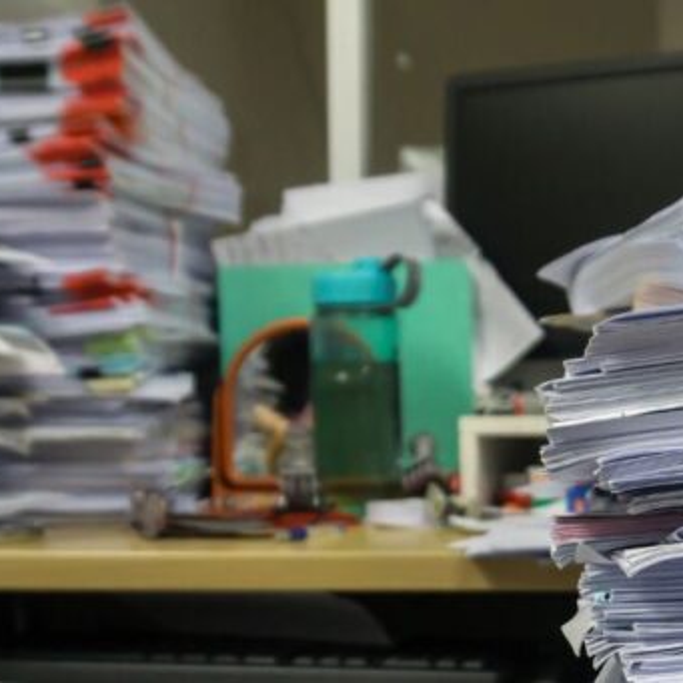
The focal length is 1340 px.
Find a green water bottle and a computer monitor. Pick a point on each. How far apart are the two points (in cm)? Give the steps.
Green water bottle: pixel (357, 377), depth: about 122.3 cm
Computer monitor: pixel (667, 143), depth: about 129.5 cm
Gap across the image: about 36.9 cm
Depth gap = 129.5 - 122.3 = 7.2 cm
Total distance = sqrt(gap across the image^2 + depth gap^2) = sqrt(36.9^2 + 7.2^2) = 37.6 cm
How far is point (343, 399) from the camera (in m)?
1.226
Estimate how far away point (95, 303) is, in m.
1.180
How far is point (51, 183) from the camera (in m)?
1.192
